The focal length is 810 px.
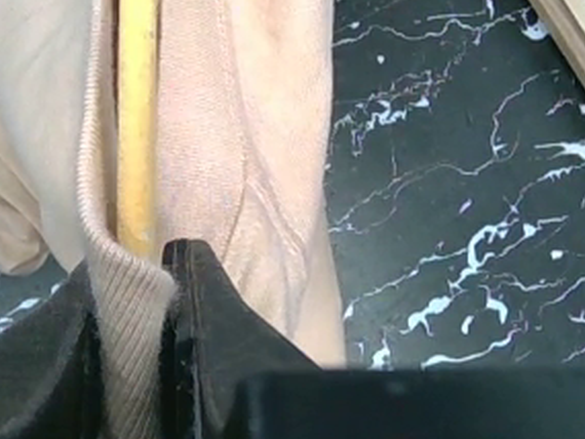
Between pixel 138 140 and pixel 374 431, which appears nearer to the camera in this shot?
pixel 374 431

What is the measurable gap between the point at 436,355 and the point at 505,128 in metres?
0.143

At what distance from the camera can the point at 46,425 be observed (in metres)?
0.071

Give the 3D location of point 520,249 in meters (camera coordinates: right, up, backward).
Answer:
(0.133, -0.017, -0.498)

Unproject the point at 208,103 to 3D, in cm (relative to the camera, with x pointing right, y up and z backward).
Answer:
(-1.5, 2.0, -13.8)

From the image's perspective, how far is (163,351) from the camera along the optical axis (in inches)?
4.33

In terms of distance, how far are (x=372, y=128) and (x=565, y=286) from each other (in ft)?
0.476

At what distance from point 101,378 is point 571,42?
450 mm

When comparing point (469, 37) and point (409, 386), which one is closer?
point (409, 386)

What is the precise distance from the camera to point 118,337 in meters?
0.109

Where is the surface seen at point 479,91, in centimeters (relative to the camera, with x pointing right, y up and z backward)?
(11.3, 7.9, -50.6)

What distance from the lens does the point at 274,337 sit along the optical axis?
3.87 inches

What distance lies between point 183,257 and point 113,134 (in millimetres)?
28

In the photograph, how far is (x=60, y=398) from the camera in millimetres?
79

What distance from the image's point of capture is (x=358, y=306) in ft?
1.599

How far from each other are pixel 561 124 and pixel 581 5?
0.073m

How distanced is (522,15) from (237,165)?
41.9 centimetres

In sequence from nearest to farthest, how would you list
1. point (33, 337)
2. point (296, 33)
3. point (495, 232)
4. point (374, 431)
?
point (374, 431), point (33, 337), point (296, 33), point (495, 232)

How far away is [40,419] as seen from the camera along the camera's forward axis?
0.070 meters

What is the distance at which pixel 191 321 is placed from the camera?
10.5cm

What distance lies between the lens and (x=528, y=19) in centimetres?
51.4

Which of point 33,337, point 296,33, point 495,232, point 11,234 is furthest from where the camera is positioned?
point 495,232

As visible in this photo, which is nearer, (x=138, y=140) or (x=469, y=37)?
(x=138, y=140)
